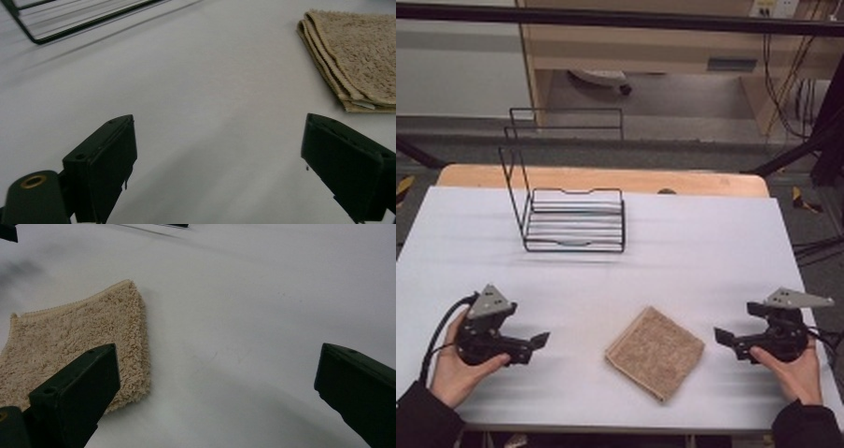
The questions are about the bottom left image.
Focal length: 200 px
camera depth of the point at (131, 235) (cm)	31.3
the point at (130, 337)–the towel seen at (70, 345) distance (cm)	5.6
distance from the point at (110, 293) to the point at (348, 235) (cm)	24.6
